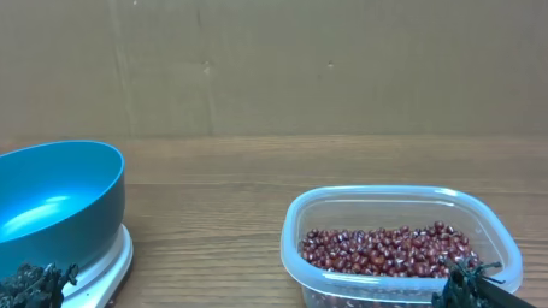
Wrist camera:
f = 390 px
How far does the hand need to go straight ahead to be even with the blue bowl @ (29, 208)? I need it in centimetres.
Answer: 26.1 centimeters
How far does the hand need to go straight ahead to be even with the white scale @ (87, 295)? I need it in centimetres.
Answer: 16.7 centimeters
Is the white scale right of the gripper or left of it?
Answer: Left
Which side would I find the blue bowl on relative to my fingers, left or right?
Answer: Left
From the gripper's perspective, how far above or below its aim is the white scale? I need it in centimetres.
Answer: 17.5 centimeters down
